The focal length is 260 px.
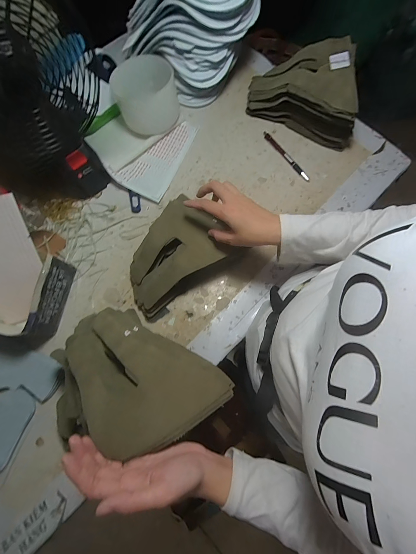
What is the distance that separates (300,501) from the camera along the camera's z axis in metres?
0.279

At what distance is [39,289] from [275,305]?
1.187 feet

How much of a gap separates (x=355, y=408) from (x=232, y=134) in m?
0.569

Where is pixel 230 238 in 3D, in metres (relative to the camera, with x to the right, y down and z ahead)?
(0.033, -0.058, 0.391)

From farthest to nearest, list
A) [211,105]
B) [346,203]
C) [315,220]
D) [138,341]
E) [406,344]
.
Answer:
[211,105] > [346,203] > [315,220] > [138,341] > [406,344]

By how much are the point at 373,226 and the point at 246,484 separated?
0.342 metres

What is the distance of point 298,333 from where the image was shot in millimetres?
285

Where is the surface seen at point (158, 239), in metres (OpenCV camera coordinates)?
(-0.085, -0.065, 0.453)

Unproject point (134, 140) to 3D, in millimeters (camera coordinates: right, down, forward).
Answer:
(-162, -301, 578)

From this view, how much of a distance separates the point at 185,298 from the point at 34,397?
0.993ft

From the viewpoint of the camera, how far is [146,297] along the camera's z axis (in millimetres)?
456

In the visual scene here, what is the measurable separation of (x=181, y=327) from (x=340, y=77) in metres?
0.529

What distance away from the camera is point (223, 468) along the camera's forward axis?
11.06 inches

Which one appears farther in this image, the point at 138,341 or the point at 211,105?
the point at 211,105

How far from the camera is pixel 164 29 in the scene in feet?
1.581

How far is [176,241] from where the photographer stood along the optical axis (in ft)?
1.475

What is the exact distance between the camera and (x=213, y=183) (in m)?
0.394

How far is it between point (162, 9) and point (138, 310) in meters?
0.532

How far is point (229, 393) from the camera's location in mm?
328

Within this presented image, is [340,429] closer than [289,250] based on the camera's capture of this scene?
Yes

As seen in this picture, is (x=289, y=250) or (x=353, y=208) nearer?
(x=289, y=250)

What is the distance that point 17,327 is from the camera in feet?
1.543

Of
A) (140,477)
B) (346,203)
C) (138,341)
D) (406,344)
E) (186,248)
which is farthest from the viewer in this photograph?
(346,203)
